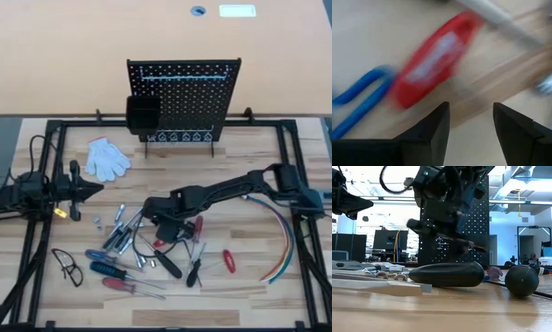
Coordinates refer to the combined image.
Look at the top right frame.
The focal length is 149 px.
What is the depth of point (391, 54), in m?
0.10
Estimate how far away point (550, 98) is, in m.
0.14
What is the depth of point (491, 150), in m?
0.13
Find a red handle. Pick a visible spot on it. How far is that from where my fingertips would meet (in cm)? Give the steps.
Where the fingertips would meet: pixel (472, 109), depth ≈ 10.9 cm
Red handle: pixel (433, 60), depth ≈ 9.7 cm
Forward = object depth - fingertip depth = 9.7 - 10.9 = -1.2 cm
Right of the fingertips ≈ -2.6 cm
Down from the fingertips ≈ -3.4 cm
Distance = √(forward² + right² + down²) = √((-1.2)² + (-2.6)² + (-3.4)²) = 4.4 cm
